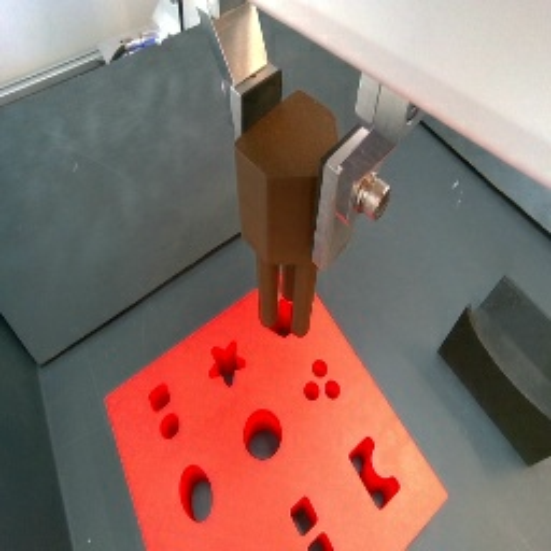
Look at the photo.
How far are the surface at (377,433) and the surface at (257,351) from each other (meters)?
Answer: roughly 0.129 meters
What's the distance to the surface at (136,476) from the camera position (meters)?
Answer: The depth is 0.298 meters.
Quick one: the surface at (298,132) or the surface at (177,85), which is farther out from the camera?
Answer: the surface at (177,85)
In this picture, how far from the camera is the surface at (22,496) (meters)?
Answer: About 0.293 meters from the camera.
